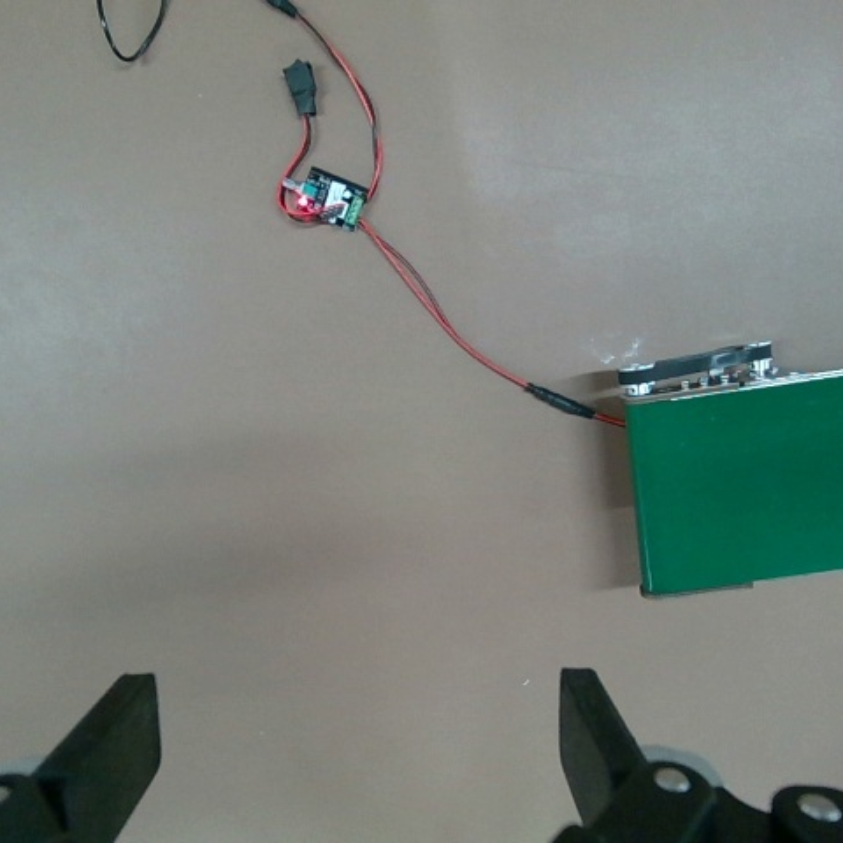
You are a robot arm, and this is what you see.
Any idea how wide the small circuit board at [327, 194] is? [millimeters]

I'd say 35 mm.

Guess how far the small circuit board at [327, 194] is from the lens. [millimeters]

That's 529 mm.

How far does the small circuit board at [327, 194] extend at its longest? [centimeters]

About 5.1 cm, I think.

